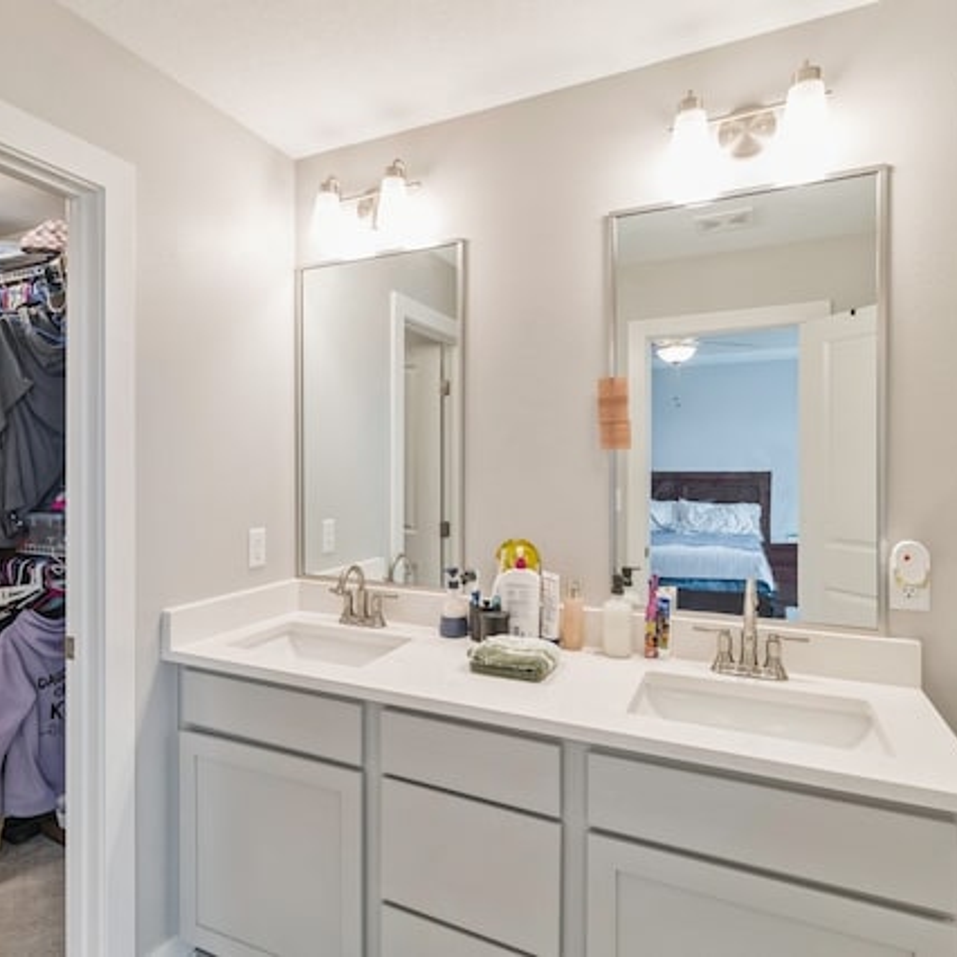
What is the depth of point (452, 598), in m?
1.924
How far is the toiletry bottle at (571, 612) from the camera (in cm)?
179.7
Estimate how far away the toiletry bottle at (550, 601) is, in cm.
180.5
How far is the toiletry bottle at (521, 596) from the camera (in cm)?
180.4
